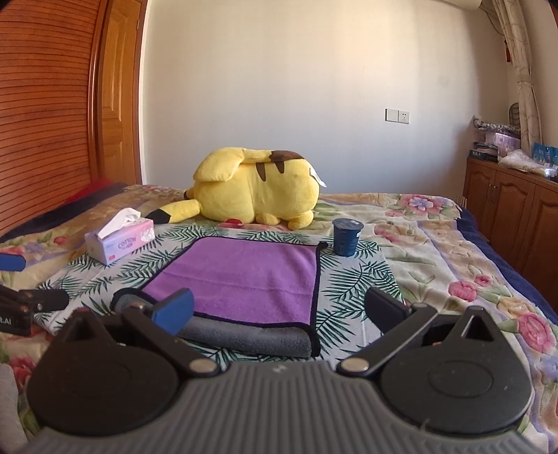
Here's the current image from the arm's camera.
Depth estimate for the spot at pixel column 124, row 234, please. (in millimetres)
484 millimetres.
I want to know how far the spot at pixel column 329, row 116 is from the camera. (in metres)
1.557 metres.
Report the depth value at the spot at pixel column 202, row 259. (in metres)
0.497 metres.
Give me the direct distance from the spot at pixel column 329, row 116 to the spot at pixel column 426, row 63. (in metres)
0.835 metres.
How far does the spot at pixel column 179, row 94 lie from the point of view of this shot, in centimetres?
163.1 centimetres.
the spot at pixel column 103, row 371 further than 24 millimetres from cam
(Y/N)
Y.
